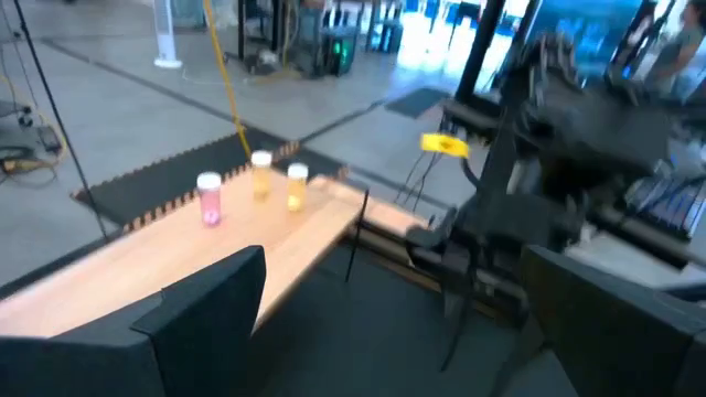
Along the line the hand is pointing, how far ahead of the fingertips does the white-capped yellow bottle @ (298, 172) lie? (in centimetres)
~37 cm.
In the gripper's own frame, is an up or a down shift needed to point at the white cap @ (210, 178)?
Down.
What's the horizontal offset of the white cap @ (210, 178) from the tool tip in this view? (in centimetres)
19 cm left.
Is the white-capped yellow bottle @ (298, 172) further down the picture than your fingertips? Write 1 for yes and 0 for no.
0.
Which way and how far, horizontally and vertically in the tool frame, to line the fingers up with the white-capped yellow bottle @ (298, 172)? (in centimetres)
9 cm left, 7 cm down.
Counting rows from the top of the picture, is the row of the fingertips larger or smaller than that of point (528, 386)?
Smaller.
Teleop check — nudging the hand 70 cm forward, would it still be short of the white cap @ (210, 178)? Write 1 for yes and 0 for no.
0
